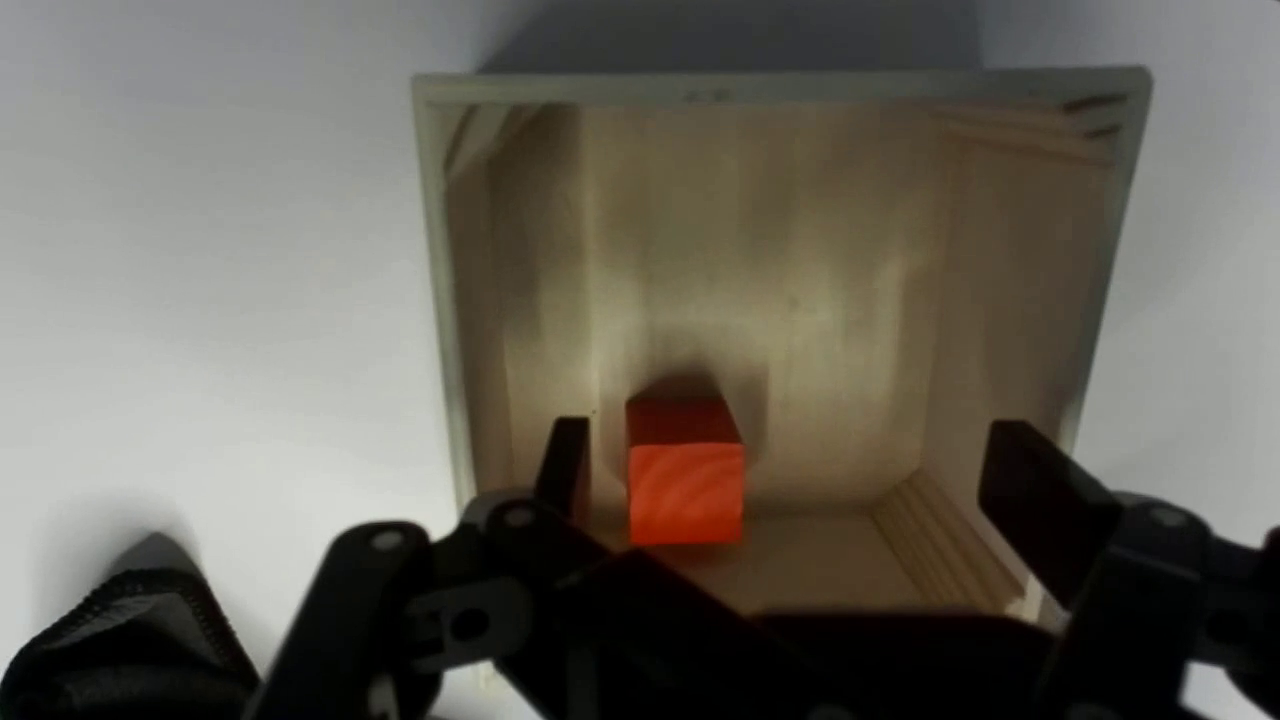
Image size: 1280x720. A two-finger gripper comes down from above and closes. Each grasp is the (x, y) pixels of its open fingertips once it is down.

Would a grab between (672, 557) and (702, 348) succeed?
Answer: No

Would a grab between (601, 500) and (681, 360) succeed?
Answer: Yes

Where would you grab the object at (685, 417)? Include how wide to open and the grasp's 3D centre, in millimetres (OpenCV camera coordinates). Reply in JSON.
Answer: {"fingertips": [[583, 453], [763, 450]], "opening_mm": 52, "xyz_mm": [8, 26, 211]}

